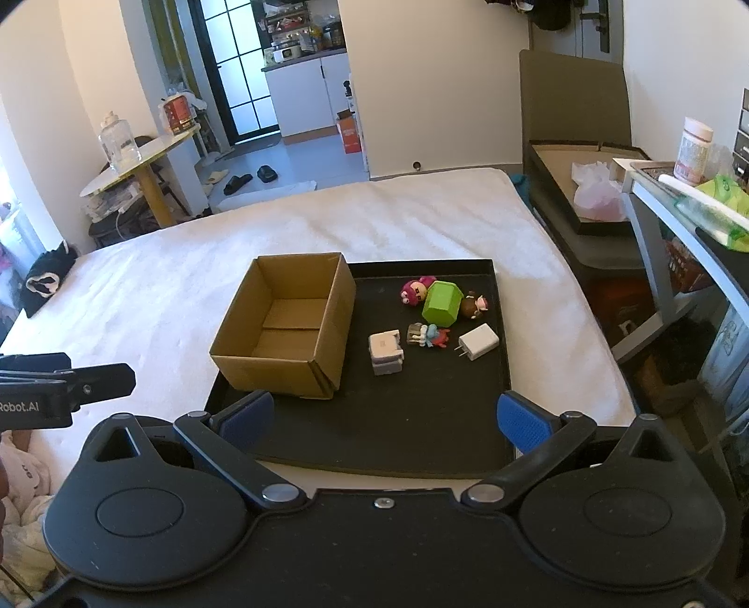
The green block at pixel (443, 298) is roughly 5.0 cm across.
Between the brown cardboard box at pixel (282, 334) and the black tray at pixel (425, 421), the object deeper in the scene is the brown cardboard box.
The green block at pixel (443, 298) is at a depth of 50.4 cm.
